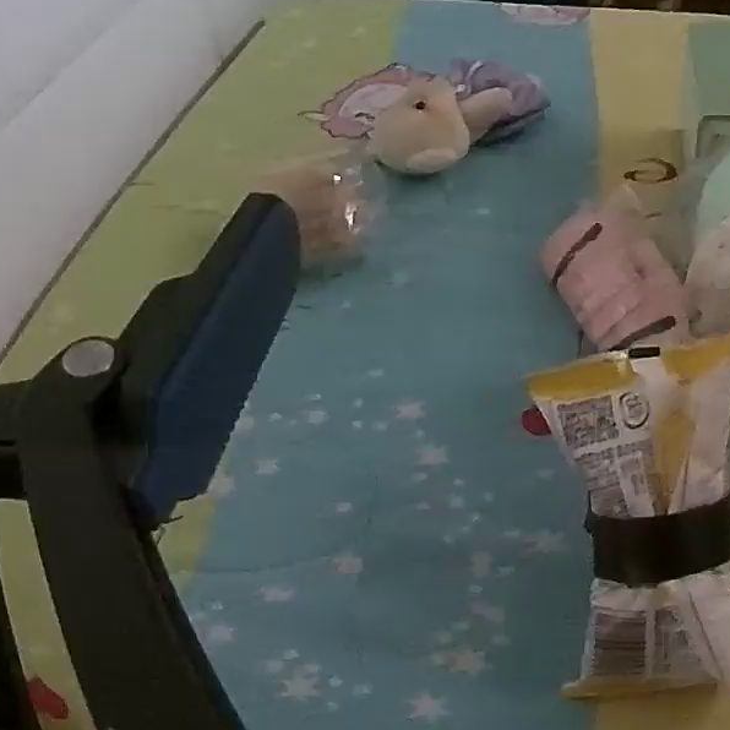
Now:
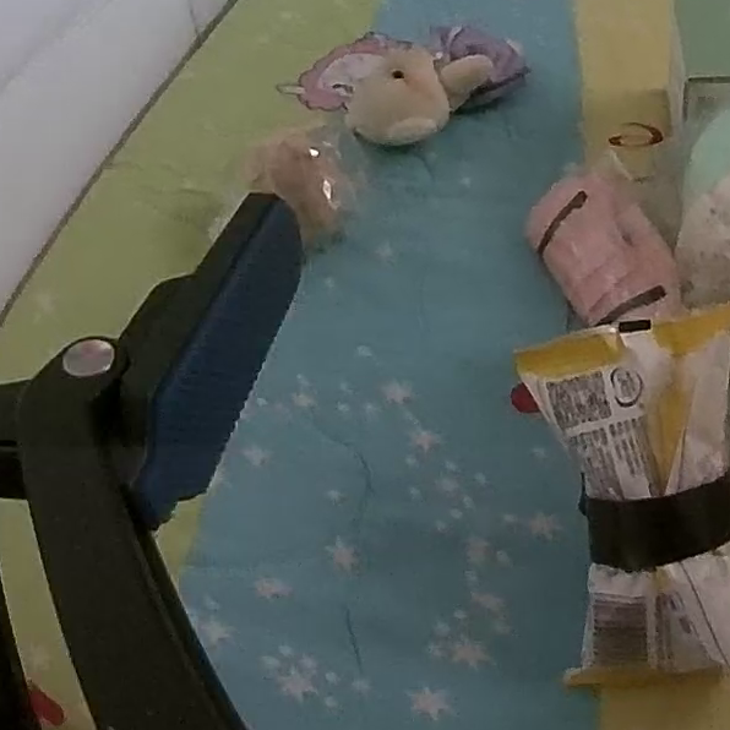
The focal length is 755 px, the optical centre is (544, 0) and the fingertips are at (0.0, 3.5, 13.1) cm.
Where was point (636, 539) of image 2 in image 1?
[637, 555]
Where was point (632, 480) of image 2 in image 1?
[637, 498]
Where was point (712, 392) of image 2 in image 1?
[716, 418]
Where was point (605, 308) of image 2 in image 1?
[616, 335]
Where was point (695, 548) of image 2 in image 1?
[695, 566]
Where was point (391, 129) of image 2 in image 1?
[412, 158]
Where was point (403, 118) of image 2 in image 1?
[424, 148]
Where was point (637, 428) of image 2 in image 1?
[643, 449]
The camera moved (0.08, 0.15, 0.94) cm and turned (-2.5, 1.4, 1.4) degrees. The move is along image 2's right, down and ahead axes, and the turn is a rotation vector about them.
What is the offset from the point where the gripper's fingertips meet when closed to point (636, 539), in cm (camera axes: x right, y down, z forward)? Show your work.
Match in image 1: (637, 555)
Lens distortion: too large to triangulate
Depth by eye ≈ 15.2 cm
Right of the camera ≈ 2.3 cm
Down from the camera ≈ 13.5 cm
From the fingertips = (right, down, depth) − fingertips = (2.3, 13.5, 15.2) − (0.0, 3.5, 13.1) = (2.3, 10.0, 2.1) cm
Between the fingers? no
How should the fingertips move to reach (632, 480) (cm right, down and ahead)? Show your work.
Match in image 1: (637, 498)
Lens distortion: too large to triangulate
Depth by eye ≈ 15.9 cm
Right of the camera ≈ 2.2 cm
Down from the camera ≈ 11.9 cm
From the fingertips = (right, down, depth) − fingertips = (2.2, 11.9, 15.9) − (0.0, 3.5, 13.1) = (2.2, 8.4, 2.8) cm
Between the fingers? no
